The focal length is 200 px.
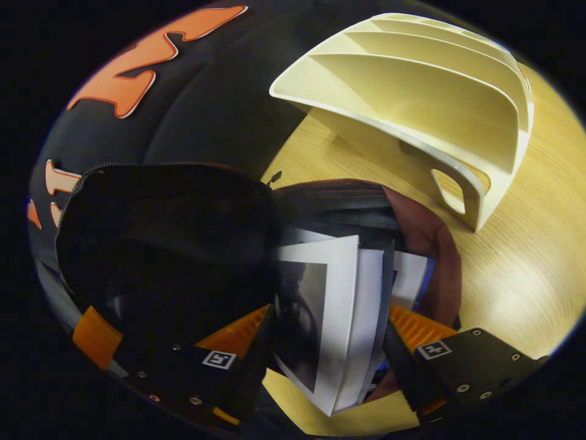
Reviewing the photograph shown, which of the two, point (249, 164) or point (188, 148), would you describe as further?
point (249, 164)

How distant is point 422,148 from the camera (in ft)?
0.26

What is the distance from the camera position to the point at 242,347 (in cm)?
8.1

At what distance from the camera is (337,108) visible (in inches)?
4.55

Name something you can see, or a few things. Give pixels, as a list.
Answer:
- table (531, 256)
- rack (422, 91)
- book (343, 318)

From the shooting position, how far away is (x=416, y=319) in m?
0.09

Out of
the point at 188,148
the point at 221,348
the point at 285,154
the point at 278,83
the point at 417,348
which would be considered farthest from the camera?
the point at 285,154

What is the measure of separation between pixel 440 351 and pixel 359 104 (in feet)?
1.02

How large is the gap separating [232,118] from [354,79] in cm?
25.9

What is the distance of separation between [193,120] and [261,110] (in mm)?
147

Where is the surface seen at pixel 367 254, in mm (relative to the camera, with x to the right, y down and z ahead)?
(40, 21, 97)

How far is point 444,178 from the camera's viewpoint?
6.71 inches

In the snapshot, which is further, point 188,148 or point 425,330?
point 188,148

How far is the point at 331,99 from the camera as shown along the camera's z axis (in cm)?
20.4

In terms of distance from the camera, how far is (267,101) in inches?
13.65

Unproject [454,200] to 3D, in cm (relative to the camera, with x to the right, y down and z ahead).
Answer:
(17.6, -2.7, 16.0)

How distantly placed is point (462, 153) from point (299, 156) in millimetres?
310

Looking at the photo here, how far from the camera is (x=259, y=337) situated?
0.10 metres
